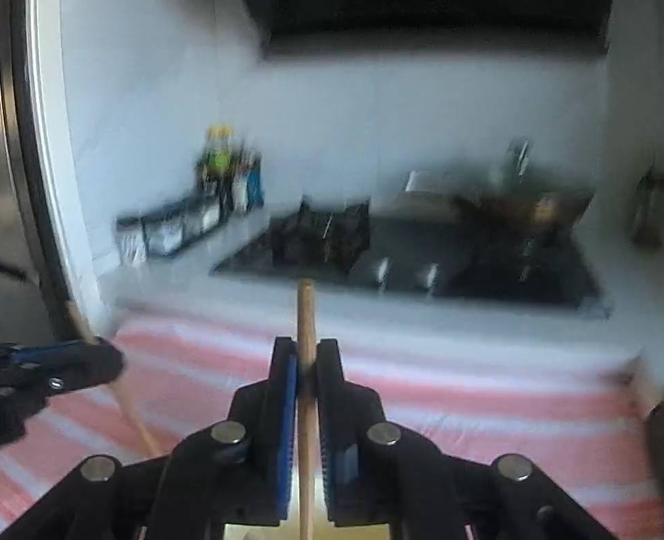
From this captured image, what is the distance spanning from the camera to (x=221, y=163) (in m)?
1.109

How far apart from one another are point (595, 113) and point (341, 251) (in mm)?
738

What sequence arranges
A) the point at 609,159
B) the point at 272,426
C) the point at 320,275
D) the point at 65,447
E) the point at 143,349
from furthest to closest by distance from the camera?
the point at 609,159
the point at 320,275
the point at 143,349
the point at 65,447
the point at 272,426

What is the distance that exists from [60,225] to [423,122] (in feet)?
2.942

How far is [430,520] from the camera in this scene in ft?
0.199

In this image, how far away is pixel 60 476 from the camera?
401mm

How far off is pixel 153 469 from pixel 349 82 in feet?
3.673

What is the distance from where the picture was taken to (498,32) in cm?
78.7

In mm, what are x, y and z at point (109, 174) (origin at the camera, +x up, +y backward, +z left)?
(207, -826, 492)

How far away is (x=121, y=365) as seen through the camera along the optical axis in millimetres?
183

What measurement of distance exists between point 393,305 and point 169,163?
699mm

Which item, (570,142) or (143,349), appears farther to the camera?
(570,142)

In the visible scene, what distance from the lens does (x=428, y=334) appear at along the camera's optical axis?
598mm

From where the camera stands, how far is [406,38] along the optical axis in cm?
87.4

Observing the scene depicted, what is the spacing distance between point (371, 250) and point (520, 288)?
0.327m

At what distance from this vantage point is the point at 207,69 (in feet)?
3.575

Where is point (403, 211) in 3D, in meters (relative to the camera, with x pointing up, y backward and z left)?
(0.158, -1.145, -0.197)

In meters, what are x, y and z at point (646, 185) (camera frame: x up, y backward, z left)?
(0.180, -0.788, -0.756)

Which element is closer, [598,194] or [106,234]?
[106,234]

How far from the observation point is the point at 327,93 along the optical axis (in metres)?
1.083

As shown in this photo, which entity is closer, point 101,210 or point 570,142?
point 101,210

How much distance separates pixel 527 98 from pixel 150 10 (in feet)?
3.184

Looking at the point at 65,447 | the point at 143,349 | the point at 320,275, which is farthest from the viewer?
the point at 320,275
